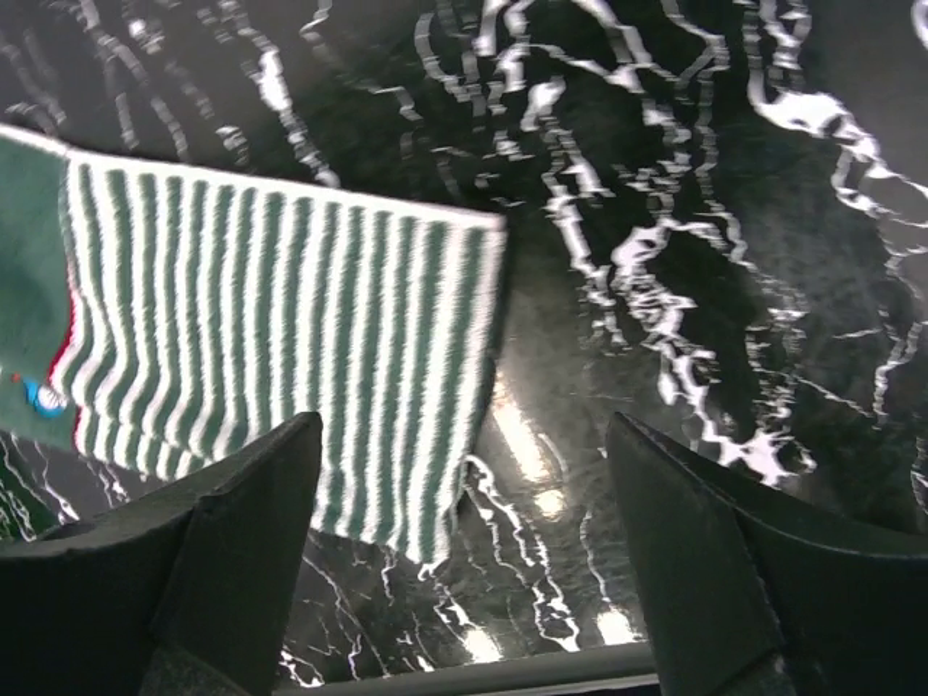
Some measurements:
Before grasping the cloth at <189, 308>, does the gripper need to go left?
yes
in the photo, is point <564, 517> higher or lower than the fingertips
Point <564, 517> is lower in the photo.
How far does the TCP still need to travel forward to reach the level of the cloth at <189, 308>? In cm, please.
About 14cm, forward only.
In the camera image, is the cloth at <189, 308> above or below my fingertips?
In the camera image, the cloth at <189, 308> is above the fingertips.
